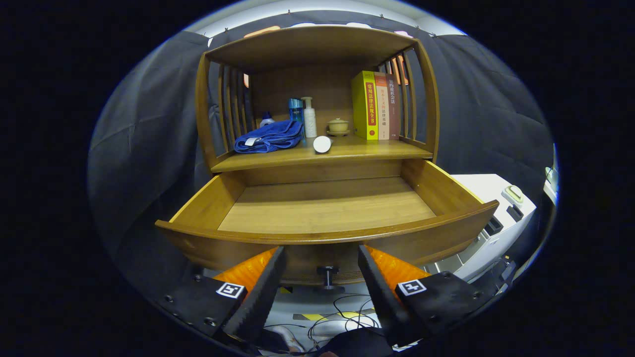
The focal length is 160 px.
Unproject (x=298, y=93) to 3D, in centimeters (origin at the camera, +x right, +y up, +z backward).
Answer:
(-9.7, 43.1, -56.2)

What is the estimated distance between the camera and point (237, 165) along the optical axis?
340mm

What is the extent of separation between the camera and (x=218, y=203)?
0.334 metres

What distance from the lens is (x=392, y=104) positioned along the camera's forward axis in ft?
1.422

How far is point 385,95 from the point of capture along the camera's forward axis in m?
0.420

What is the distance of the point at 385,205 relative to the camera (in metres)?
0.365

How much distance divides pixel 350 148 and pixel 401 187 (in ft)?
0.647

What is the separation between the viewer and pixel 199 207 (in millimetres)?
259

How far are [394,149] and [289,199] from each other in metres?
0.302

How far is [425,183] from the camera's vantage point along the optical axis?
344 mm

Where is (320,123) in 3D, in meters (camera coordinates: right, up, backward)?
(-0.005, 0.292, -0.626)

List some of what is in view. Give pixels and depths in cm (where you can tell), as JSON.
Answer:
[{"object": "small cylinder", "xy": [323, 144], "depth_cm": 34.2}, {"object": "countertop", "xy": [357, 148], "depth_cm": 38.1}, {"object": "pulled-out drawer", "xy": [328, 233]}, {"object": "folded towel", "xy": [270, 138], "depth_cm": 40.9}, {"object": "lidded cup", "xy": [338, 125], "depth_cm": 55.2}, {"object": "knob", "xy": [328, 275]}]

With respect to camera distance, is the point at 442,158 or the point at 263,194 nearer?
the point at 263,194

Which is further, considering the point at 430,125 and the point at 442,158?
the point at 442,158

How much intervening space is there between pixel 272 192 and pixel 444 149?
1.154 meters

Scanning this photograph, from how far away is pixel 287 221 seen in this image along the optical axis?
34.1 cm

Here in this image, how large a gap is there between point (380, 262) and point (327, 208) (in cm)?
26.9

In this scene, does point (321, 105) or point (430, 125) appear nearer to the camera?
point (430, 125)
